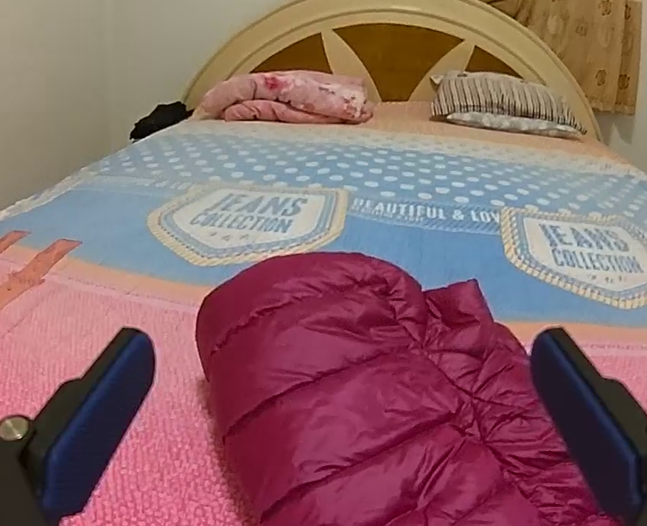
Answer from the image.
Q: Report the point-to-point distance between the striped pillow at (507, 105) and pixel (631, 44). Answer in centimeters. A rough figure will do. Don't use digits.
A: Eighty centimetres.
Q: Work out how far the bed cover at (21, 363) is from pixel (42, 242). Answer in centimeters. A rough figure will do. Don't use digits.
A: Thirty centimetres.
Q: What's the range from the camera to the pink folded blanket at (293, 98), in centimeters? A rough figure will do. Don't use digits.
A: One hundred thirty-nine centimetres.
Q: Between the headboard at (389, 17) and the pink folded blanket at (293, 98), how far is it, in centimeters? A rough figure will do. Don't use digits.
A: Sixty-seven centimetres.
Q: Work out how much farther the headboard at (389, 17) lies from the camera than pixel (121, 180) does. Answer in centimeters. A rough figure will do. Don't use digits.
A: Seventy-eight centimetres.
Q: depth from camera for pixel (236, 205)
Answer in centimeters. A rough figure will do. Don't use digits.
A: Seventy-nine centimetres.
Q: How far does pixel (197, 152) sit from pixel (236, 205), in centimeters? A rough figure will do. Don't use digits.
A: Thirty-seven centimetres.
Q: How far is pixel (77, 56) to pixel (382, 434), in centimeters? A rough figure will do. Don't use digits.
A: Two hundred thirteen centimetres.
